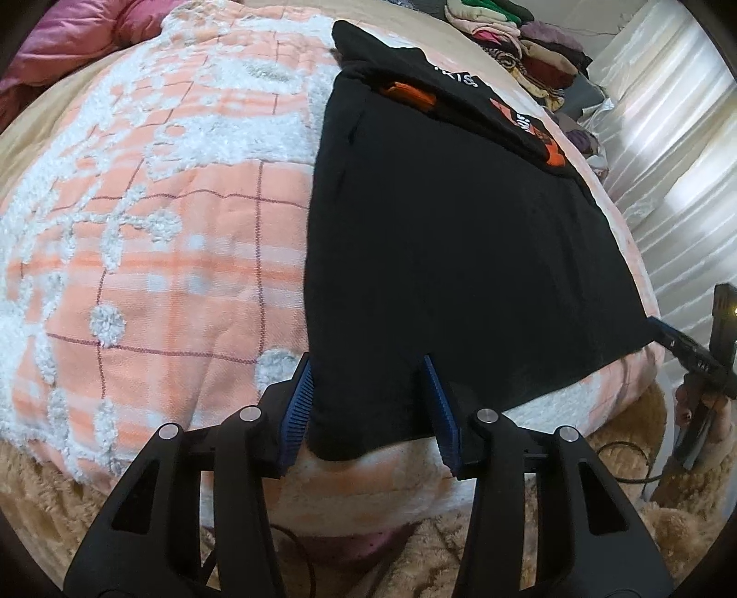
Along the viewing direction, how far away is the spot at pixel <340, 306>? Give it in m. 0.120 m
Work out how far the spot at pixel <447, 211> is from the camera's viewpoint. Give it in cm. 16.9 cm
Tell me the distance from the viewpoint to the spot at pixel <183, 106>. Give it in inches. 5.6 in
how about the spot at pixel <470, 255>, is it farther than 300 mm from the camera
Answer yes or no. no
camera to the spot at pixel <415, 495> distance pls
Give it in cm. 12.2 cm
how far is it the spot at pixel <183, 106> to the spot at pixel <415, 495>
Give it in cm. 29.7 cm
